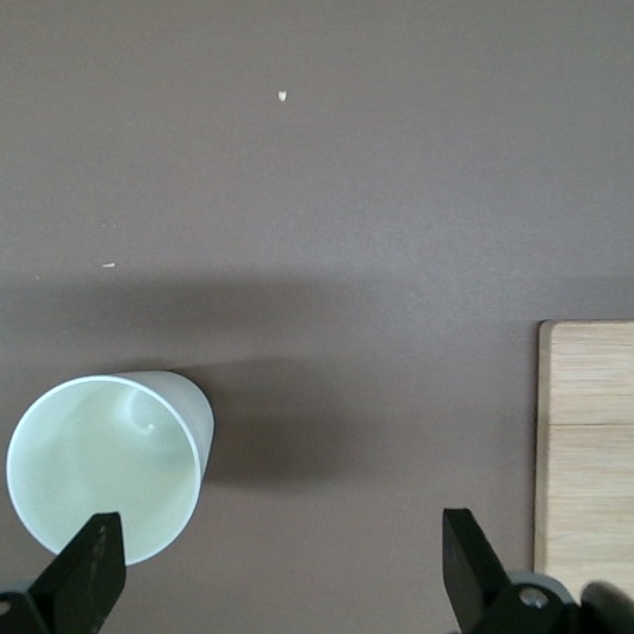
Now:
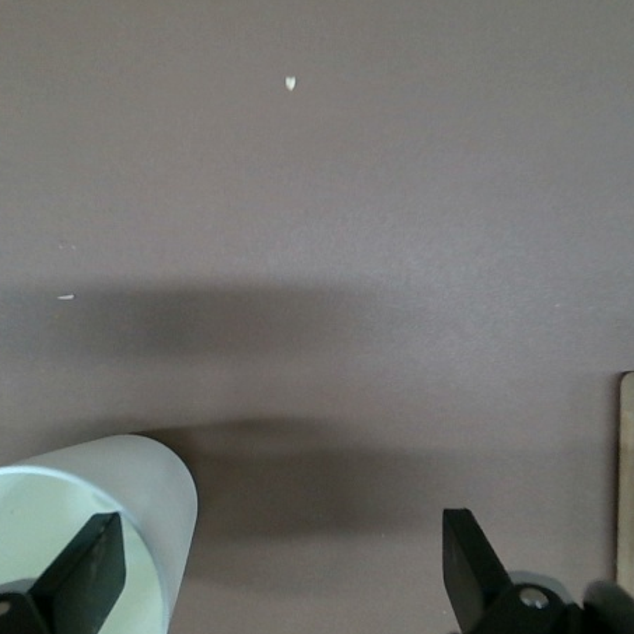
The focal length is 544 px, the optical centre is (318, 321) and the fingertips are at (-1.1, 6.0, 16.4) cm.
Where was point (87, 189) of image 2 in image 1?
[123, 180]
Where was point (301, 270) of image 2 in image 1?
[292, 243]
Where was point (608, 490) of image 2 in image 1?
[529, 411]
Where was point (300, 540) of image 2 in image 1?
[294, 453]
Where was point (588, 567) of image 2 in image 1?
[515, 470]
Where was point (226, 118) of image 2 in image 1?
[231, 123]
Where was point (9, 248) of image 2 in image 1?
[63, 227]
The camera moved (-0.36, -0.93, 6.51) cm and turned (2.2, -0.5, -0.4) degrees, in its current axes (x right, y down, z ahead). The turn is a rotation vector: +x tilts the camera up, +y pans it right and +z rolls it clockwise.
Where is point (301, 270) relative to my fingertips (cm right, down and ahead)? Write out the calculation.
Same point in image 1: (292, 243)
Lens distortion: small
With the camera's turn undone = (292, 243) rotated by (-2.2, 0.5, 0.4) degrees = (297, 264)
Disparity in y = 264 - 270 = -6 px, too small to triangulate
Depth: about 22.1 cm
Right of the camera = (x - centre x) * depth / focal length = (301 - 318) * 22.1 / 544 = -0.7 cm
Down from the camera = (y - centre y) * depth / focal length = (270 - 321) * 22.1 / 544 = -2.1 cm
From the fingertips = (right, down, depth) - fingertips = (-0.7, -2.1, 22.1) - (-1.1, 6.0, 16.4) = (0.4, -8.1, 5.7) cm
Between the fingers? no
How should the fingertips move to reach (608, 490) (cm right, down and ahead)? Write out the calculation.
Same point in image 1: (529, 411)
Lens distortion: small
With the camera's turn undone = (529, 411) rotated by (-2.2, 0.5, 0.4) degrees = (535, 434)
Disparity in x = 535 - 608 = -73 px
Pixels from centre = 535 - 318 = 217 px
Depth = (focal length * move right - pixels from centre * move ahead) / disparity = (544 * (-0.36) - 217 * 6.51) / (-73) = (-195.84 - 1412.67) / (-73) = -1608.51 / (-73) = 22.0 cm
Right of the camera: about 11.8 cm
Down from the camera: about 7.0 cm
From the fingertips = (right, down, depth) - fingertips = (11.8, 7.0, 22.0) - (-1.1, 6.0, 16.4) = (12.9, 1.0, 5.6) cm
Between the fingers? no
